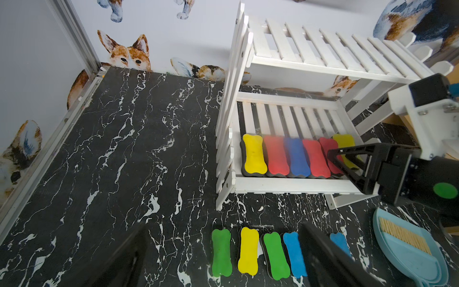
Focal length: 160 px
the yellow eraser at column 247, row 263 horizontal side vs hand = Right.
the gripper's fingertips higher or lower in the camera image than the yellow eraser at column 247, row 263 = Higher.
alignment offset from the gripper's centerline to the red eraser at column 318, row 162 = 6.4 inches right, 2.8 inches down.
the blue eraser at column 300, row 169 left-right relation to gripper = Right.
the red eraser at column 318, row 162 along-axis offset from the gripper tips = 6.7 inches.
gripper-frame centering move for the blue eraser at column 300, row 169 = 5.0 inches right, 2.9 inches down.
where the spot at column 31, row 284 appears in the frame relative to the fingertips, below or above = Below.
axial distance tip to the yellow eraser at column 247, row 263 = 4.2 inches.
